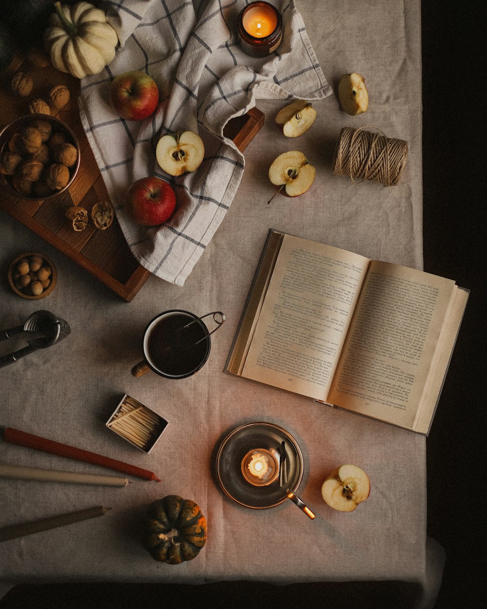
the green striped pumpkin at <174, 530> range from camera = 35 in
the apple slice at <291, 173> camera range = 38 in
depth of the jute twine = 37 in
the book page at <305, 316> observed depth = 37 in
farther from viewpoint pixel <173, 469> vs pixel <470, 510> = pixel <470, 510>
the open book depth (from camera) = 38 in
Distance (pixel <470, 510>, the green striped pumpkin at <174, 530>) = 24 in
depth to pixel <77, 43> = 35 in
